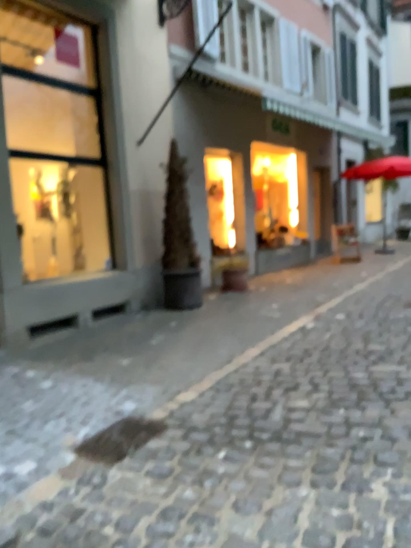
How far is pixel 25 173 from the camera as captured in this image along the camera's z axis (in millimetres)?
4891

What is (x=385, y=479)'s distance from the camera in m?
2.11

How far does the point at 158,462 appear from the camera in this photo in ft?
8.20

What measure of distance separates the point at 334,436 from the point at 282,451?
1.03ft

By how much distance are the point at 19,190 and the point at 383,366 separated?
12.7 feet

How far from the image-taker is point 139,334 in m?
5.00

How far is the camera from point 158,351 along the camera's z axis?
4379 millimetres

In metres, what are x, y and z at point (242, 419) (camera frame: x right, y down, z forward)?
(0.24, 0.97, 2.93)

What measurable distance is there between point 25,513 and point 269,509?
1.15 metres

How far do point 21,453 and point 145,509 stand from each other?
996 millimetres

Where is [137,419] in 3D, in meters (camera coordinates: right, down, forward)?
(-0.45, 1.01, 3.06)

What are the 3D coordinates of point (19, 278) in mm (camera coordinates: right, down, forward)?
(-1871, 104, 4625)

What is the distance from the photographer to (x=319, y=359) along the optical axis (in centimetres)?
386

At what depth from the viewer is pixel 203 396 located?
337cm

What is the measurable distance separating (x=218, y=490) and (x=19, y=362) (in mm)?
2694

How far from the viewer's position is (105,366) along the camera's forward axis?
13.2 ft

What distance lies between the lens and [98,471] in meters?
2.45

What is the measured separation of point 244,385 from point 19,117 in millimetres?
3541
